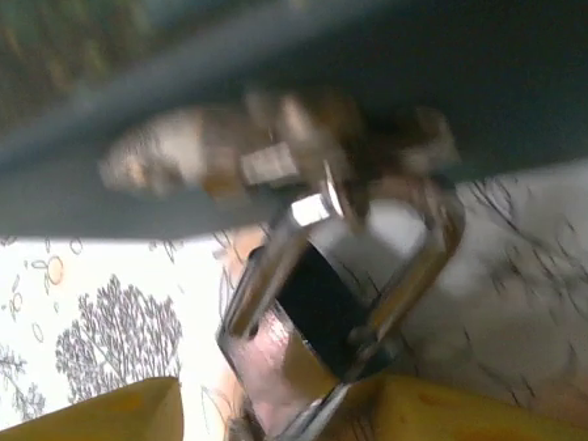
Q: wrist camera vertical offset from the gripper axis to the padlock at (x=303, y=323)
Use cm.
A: up: 1.8 centimetres
